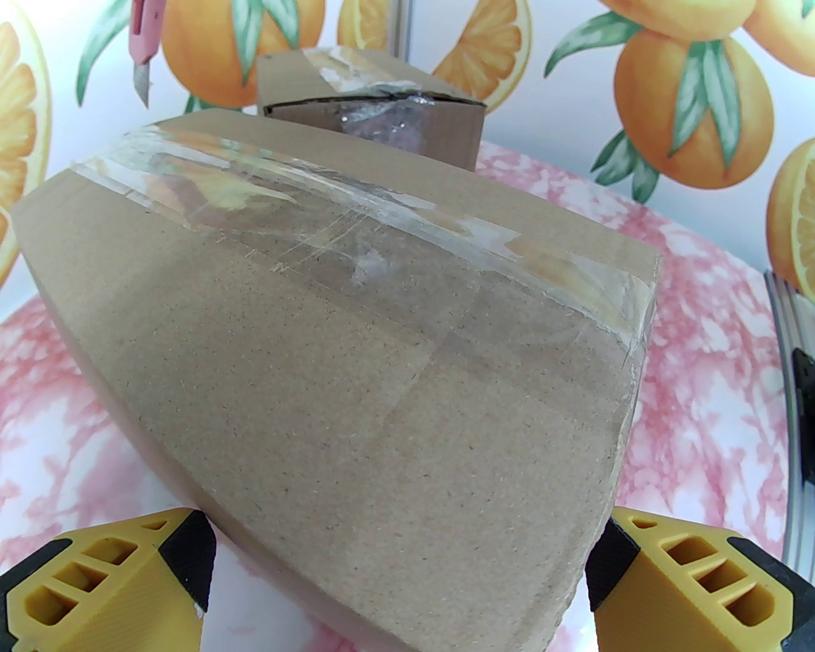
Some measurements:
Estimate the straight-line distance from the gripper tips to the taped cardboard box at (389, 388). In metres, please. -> 0.033 metres
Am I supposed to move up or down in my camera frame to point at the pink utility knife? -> up
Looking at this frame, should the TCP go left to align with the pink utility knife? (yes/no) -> yes
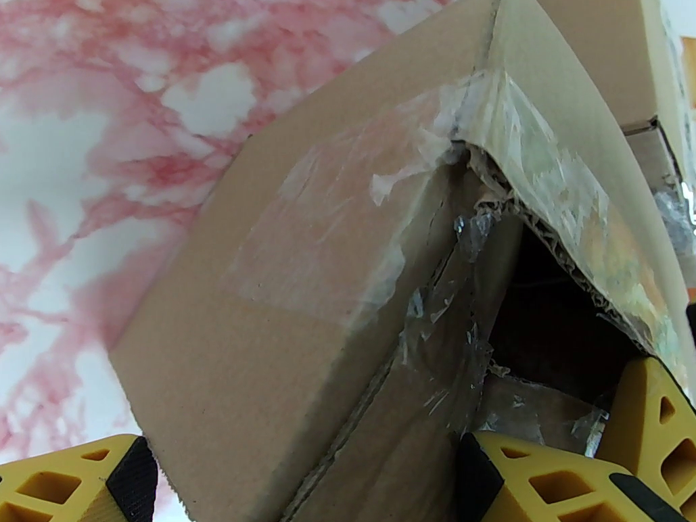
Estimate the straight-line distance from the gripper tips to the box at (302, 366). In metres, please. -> 0.034 metres
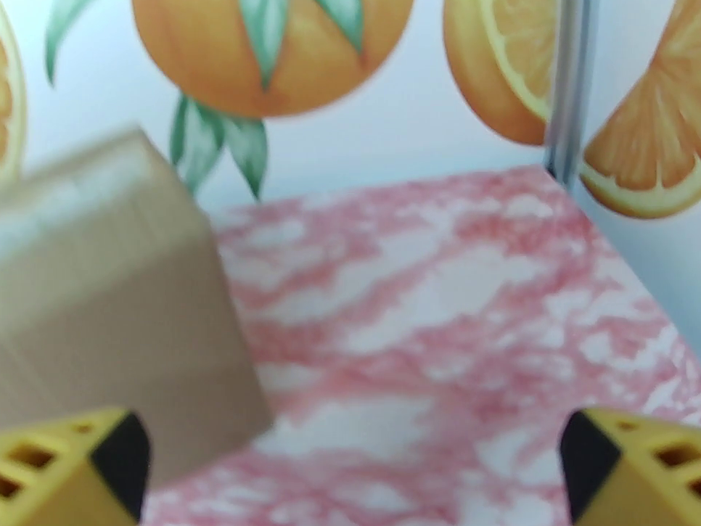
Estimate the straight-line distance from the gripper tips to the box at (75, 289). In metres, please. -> 0.129 metres
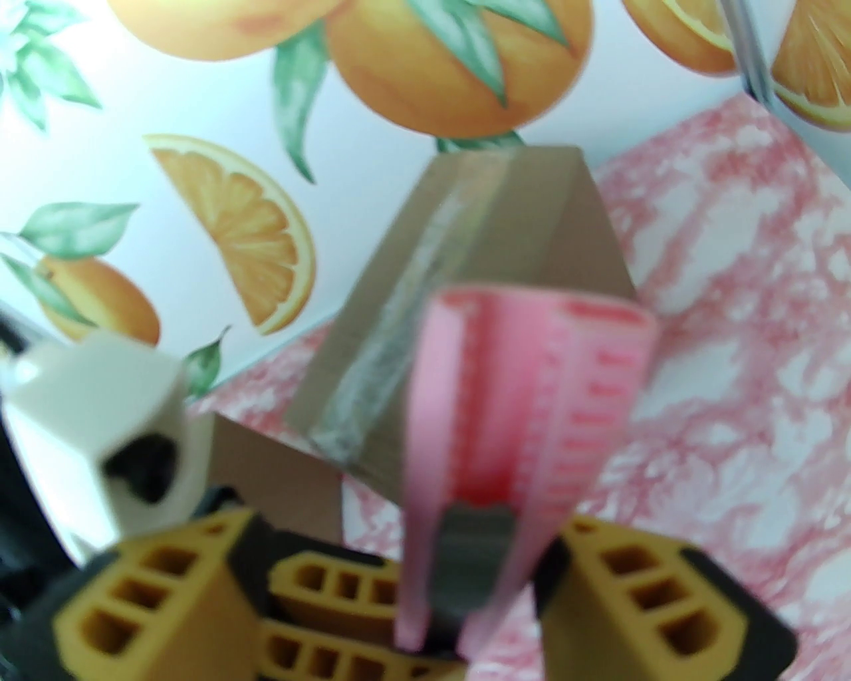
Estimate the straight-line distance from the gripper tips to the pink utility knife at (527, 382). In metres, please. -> 0.052 metres
